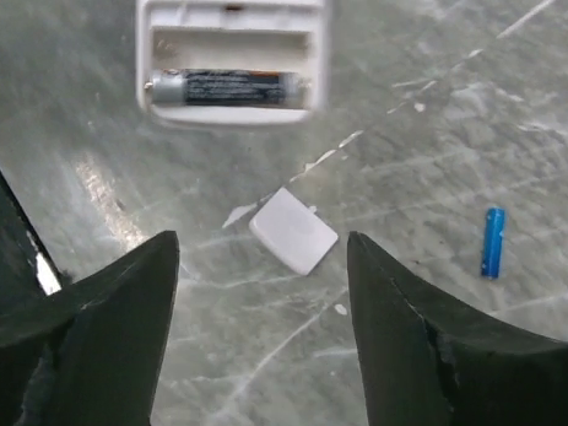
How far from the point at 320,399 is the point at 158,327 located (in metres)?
0.195

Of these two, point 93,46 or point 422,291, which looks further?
point 93,46

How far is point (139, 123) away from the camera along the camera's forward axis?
0.320m

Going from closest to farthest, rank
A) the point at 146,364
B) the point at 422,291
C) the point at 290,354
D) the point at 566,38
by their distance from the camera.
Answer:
the point at 422,291, the point at 146,364, the point at 290,354, the point at 566,38

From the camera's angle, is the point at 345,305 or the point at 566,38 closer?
the point at 345,305

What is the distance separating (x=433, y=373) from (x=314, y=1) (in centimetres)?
10.4

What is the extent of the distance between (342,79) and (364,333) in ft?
0.784

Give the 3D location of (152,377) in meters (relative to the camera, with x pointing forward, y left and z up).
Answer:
(0.124, 0.033, -0.041)

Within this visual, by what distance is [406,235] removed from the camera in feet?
1.015

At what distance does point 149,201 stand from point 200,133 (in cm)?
5.6

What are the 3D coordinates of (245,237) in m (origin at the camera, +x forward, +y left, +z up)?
(0.310, 0.024, -0.015)

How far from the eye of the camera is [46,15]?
33.1cm

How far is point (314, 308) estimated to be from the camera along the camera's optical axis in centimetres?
30.4

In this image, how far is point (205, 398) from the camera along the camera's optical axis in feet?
0.975

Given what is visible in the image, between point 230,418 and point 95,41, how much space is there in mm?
264

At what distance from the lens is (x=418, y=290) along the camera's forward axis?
9.7 centimetres

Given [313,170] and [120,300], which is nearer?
[120,300]

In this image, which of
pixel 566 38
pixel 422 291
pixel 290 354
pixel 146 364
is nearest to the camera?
pixel 422 291

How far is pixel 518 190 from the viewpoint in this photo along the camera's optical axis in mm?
313

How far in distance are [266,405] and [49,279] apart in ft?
0.516

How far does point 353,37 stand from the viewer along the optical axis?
32.7cm

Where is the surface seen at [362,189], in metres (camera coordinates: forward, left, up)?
(0.313, -0.051, 0.015)

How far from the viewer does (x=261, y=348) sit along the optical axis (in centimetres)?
30.1
